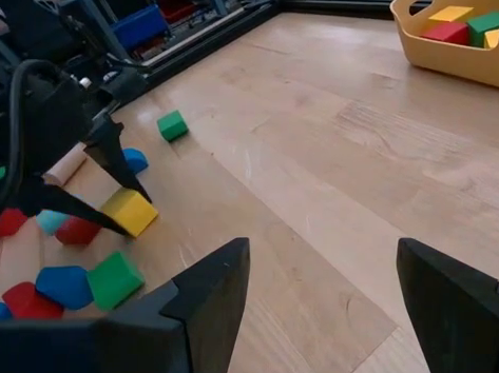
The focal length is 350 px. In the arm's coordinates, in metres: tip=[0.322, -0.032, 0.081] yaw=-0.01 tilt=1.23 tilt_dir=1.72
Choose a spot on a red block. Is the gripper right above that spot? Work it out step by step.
Red block: at (77, 229)
Going straight down, the gripper lands at: (387, 358)
Gap right in the image ~ -0.252 m
Gap up in the image ~ 0.141 m
Image right, in the arm's axes = (cos(yaw), sin(yaw)) = (cos(-0.01), sin(-0.01)) = (1.000, -0.010)
Image up, in the arm's axes = (-sin(yaw), cos(yaw)) = (0.010, 1.000)
Move = gap right * image right + gap up * image up = -0.252 * (1.000, -0.010) + 0.141 * (0.010, 1.000) = (-0.251, 0.144) m
Goal = tip + move = (0.322, -0.032) + (-0.251, 0.144) = (0.071, 0.112) m
Distance to move = sqrt((-0.251)**2 + 0.144**2) = 0.289 m
Lined up (within 0.02 m)? 0.289 >= 0.02, so no
